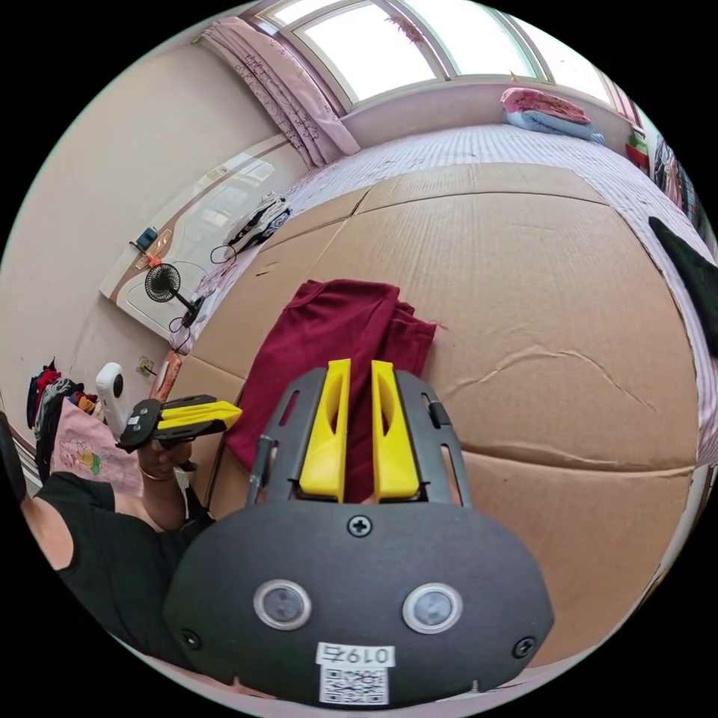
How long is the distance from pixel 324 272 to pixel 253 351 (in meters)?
0.295

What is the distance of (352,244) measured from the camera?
0.557m

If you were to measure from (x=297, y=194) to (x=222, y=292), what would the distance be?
137.3 cm

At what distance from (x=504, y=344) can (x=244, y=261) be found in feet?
4.870

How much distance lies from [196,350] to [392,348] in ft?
3.224

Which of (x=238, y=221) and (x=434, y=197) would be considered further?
(x=238, y=221)

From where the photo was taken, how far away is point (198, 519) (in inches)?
16.64

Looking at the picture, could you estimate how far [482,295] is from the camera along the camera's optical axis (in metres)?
0.293

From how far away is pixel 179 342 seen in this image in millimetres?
1109

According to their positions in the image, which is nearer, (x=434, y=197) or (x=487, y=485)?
(x=487, y=485)

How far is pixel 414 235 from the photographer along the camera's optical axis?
44.6 centimetres

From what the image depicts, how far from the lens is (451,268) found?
346mm

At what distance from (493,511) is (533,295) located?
1.017 feet

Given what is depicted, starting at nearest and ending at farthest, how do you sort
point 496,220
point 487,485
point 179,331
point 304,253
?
point 487,485 < point 496,220 < point 304,253 < point 179,331

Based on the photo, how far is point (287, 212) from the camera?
4.311 ft

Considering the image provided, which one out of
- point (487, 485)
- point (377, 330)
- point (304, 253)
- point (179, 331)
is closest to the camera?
point (487, 485)

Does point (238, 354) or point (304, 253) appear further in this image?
point (304, 253)

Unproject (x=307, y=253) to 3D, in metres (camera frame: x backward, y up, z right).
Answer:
(-0.687, 0.404, -0.188)

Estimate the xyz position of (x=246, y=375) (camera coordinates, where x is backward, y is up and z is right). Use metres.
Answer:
(-0.492, -0.028, -0.290)

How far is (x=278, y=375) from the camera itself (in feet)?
1.244

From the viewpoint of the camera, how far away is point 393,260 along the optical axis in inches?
17.04

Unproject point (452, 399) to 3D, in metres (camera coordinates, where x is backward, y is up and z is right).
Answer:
(-0.248, -0.045, 0.121)

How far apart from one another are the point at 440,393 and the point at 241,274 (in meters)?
1.205
